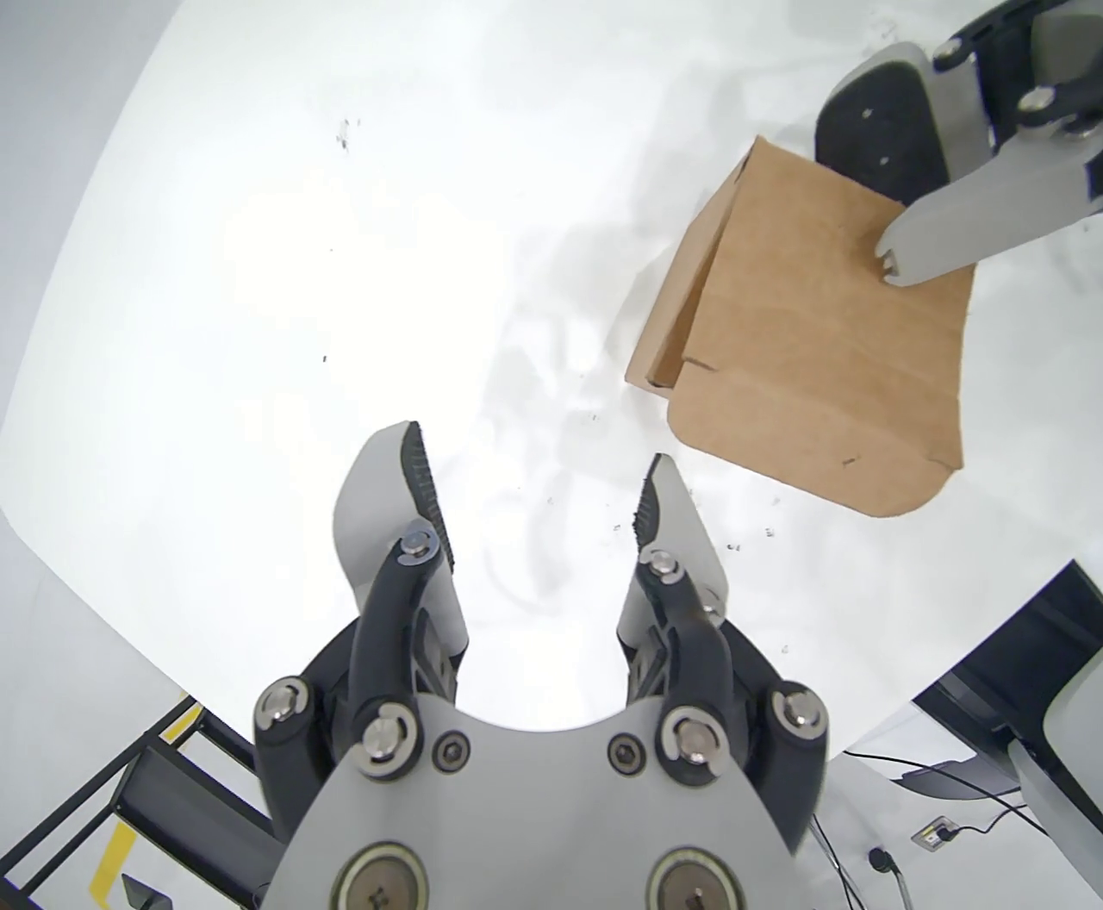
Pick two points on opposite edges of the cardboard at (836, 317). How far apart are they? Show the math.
Physical span ~ 9.3 cm
Endpoints: (768, 476), (888, 199)
Span in the image = sqrt((888 - 768)**2 + (476 - 199)**2) = 302 px
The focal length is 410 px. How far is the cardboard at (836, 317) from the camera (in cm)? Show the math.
Depth = focal length * physical span / span in the image = 410 * 9.3 / 302 = 12.6 cm
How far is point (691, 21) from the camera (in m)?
0.177
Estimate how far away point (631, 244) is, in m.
0.202
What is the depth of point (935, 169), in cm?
12.4
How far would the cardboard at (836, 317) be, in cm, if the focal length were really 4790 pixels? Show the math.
Depth = focal length * physical span / span in the image = 4790 * 9.3 / 302 = 147.5 cm
